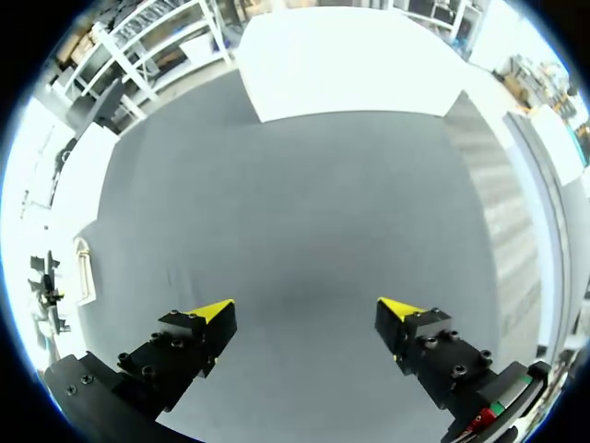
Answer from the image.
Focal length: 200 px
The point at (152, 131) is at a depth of 35.8 cm.
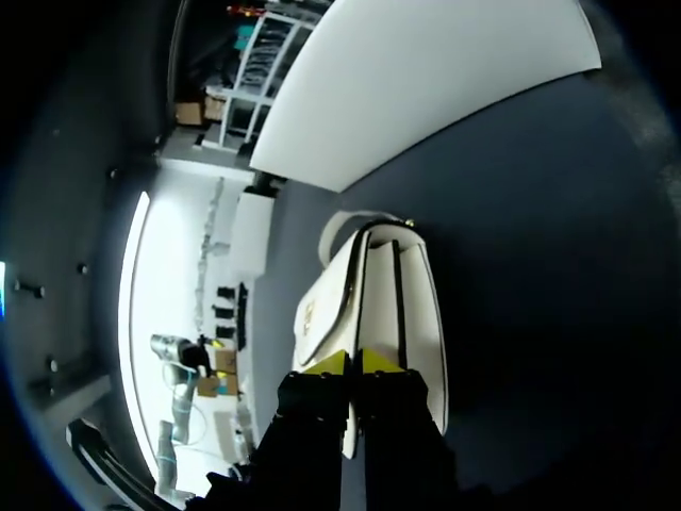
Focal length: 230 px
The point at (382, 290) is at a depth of 13.3 cm.
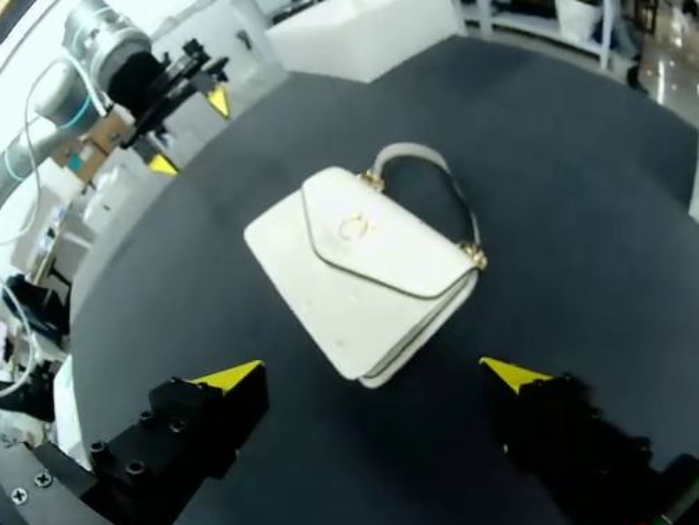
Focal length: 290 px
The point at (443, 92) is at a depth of 39.8 cm.
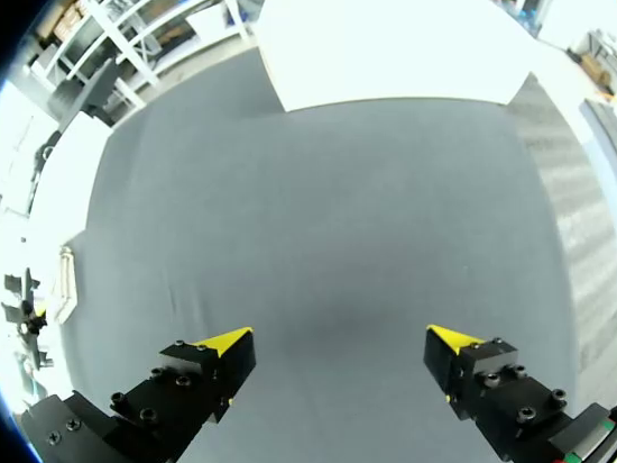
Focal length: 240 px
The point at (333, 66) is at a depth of 24.4 cm.
